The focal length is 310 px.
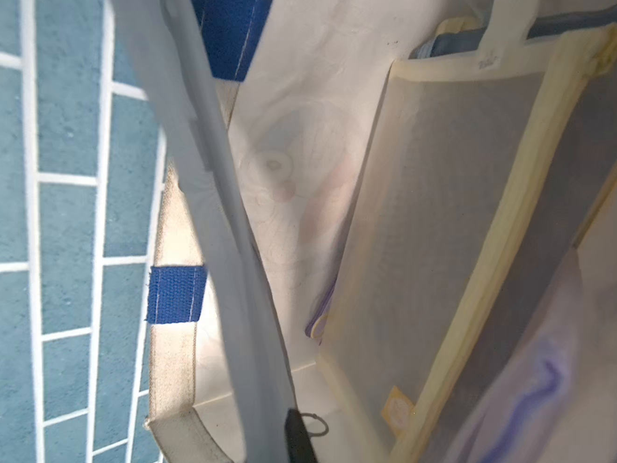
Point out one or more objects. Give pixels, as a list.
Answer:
- pencil pouch (233, 242)
- yellow pouch (426, 242)

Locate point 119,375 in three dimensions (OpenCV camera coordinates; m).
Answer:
(-0.183, 0.130, 0.283)

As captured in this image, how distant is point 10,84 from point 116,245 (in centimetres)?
11.6

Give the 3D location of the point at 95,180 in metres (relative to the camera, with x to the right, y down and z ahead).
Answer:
(-0.153, -0.034, 0.210)

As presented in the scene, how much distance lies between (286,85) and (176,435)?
0.671ft

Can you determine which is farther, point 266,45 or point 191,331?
point 191,331

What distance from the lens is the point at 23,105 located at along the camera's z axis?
17.0 centimetres

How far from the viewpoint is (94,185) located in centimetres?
21.0

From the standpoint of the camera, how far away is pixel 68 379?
0.25m

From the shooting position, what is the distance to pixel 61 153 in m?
0.19

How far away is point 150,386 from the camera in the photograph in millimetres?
193

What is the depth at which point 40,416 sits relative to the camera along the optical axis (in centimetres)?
24.4

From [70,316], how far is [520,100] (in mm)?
313

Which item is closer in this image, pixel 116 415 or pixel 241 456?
pixel 241 456

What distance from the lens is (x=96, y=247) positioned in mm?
226

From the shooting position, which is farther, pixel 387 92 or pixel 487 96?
pixel 387 92

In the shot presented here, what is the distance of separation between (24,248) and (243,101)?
0.18m

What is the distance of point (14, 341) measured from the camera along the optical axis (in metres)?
0.21
